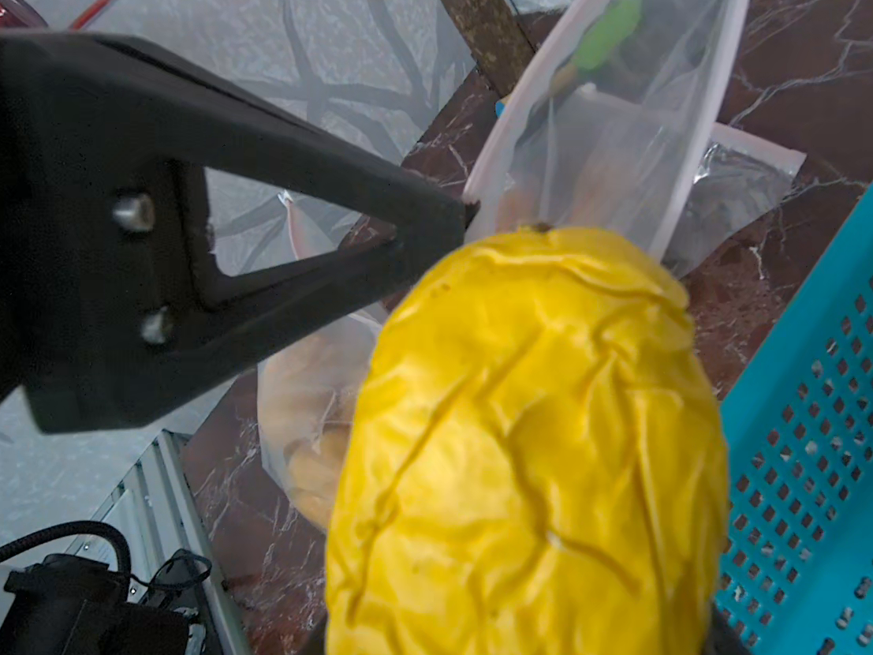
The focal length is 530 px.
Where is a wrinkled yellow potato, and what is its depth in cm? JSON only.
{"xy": [524, 476], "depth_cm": 6.1}
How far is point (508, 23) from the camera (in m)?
0.535
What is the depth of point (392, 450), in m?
0.066
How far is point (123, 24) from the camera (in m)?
0.558
